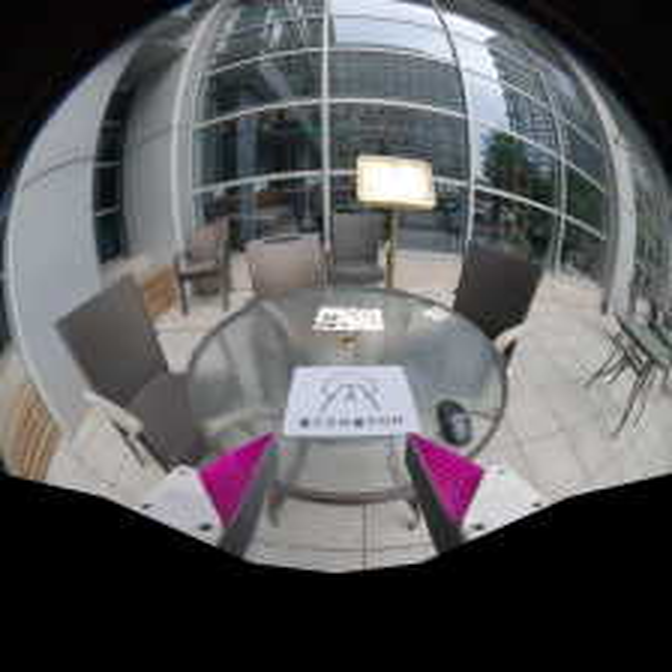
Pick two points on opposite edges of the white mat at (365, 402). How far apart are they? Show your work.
Actual size ≈ 26.4 cm
Endpoints: (289, 402), (412, 402)
Apparent size = 412 - 289 = 123 px
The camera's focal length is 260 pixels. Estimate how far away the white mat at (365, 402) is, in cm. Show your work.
Distance = focal length * actual size / apparent size = 260 * 26.4 / 123 = 55.8 cm
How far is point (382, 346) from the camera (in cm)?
72.5
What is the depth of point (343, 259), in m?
2.841
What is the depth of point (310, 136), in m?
2.435
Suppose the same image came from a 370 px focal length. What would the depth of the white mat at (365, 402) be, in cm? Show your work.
Distance = focal length * actual size / apparent size = 370 * 26.4 / 123 = 79.4 cm
